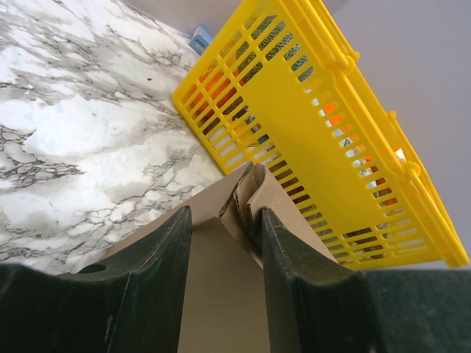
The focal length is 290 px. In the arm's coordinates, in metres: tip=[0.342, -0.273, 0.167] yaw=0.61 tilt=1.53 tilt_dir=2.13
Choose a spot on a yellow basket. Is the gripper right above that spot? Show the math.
Yellow basket: at (277, 95)
Spot straight below the gripper: (225, 216)
Offset right in the picture ≈ 0.113 m
Offset up in the picture ≈ 0.232 m
Picture right, in the arm's axes = (cos(yaw), sin(yaw)) = (cos(0.61), sin(0.61)) = (0.820, 0.573)
Picture up, in the arm's axes = (-sin(yaw), cos(yaw)) = (-0.573, 0.820)
Move = offset right * picture right + offset up * picture up = 0.113 * (0.820, 0.573) + 0.232 * (-0.573, 0.820) = (-0.040, 0.255) m
Goal = tip + move = (0.342, -0.273) + (-0.040, 0.255) = (0.302, -0.018) m
Distance to move = sqrt((-0.040)^2 + 0.255^2) = 0.258 m
Lined up (within 0.02 m)? 0.258 >= 0.02, so no
